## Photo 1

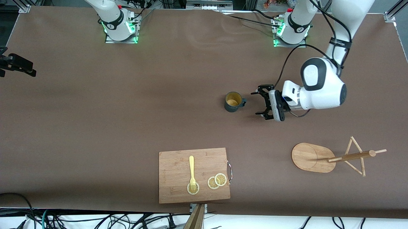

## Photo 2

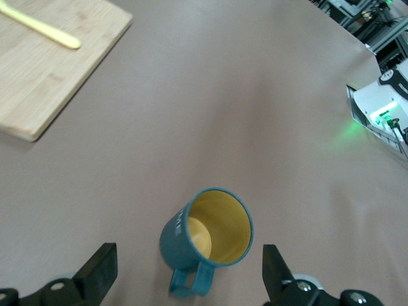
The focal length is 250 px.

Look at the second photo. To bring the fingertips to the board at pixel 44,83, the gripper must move 8.2 inches to the left, 5.7 inches up and 7.1 inches forward.
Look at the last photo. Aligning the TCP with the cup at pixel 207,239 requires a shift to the right.
